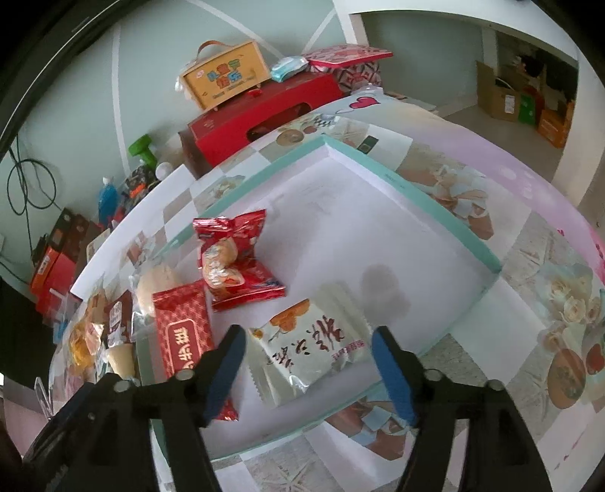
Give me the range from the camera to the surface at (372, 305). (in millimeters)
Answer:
Close to 159 millimeters.
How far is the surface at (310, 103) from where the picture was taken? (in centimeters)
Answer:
The surface at (310, 103) sits about 40.4 centimeters away.
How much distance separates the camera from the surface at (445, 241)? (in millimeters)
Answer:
158 millimeters or so.
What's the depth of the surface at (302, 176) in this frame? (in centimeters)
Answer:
About 25.2 centimeters from the camera.
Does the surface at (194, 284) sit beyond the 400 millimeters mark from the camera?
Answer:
No
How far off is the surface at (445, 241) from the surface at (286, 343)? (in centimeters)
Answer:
Around 14.1 centimeters, point to point.
